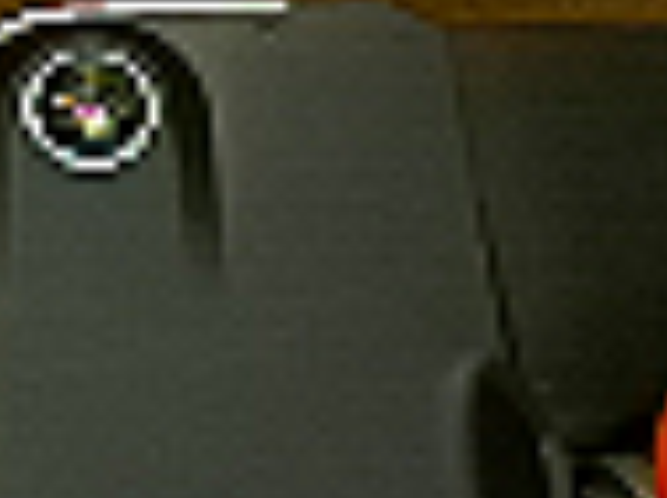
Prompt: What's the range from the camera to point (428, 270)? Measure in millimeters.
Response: Close to 459 mm.

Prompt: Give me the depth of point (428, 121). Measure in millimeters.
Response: Roughly 482 mm from the viewpoint.

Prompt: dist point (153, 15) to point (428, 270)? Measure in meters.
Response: About 0.175 m apart.

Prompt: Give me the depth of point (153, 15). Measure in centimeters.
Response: Maybe 47.1 cm.

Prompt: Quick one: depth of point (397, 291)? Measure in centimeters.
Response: The camera is 45.5 cm from point (397, 291).

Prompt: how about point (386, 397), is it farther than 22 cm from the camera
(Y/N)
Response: Y

